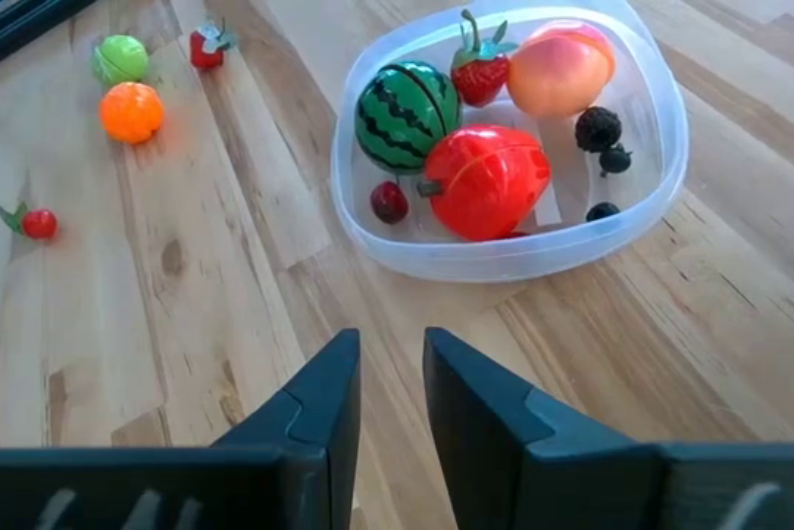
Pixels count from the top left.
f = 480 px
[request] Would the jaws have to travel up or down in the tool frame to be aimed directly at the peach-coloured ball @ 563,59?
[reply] up
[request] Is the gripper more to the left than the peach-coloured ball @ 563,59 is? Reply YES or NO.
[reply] YES
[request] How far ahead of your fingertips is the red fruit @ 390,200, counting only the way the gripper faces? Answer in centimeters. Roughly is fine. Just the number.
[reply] 19
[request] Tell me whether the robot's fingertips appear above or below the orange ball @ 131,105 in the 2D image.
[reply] below
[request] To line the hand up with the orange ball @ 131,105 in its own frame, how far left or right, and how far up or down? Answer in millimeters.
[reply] 202 to the left, 44 up
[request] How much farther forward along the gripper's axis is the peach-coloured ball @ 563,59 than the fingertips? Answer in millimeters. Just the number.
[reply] 181
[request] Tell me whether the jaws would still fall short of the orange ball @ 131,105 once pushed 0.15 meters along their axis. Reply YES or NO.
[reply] YES
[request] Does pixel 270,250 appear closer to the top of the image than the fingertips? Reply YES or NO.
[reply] YES
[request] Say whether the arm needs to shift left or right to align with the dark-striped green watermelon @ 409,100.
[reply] right
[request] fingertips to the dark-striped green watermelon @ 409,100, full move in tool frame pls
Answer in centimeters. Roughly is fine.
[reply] 2 to the right, 5 up, 19 forward
